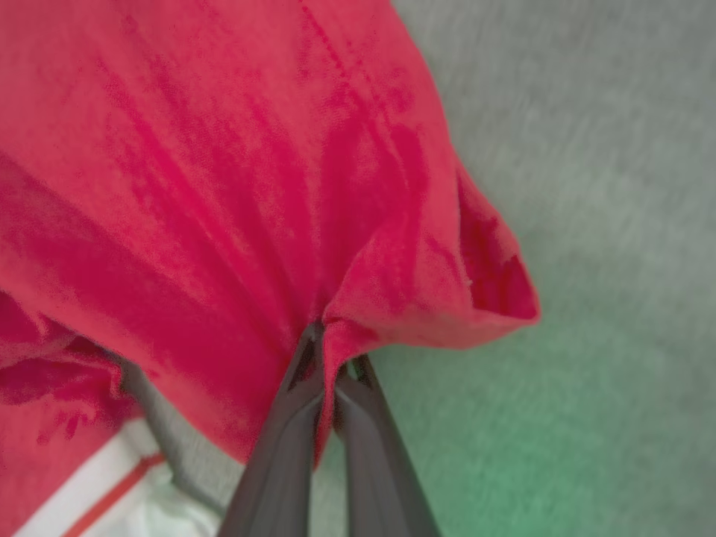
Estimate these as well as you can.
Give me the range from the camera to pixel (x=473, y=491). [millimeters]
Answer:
Estimated at 92 mm.
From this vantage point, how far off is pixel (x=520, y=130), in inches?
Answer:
Maybe 3.6 in.
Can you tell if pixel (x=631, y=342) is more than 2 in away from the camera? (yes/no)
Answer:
Yes
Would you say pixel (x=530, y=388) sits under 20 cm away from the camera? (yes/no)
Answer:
Yes
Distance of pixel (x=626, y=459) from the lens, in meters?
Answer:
I'd estimate 0.087 m.
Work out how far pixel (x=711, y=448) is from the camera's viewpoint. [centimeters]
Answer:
The camera is 8.5 cm from pixel (x=711, y=448).
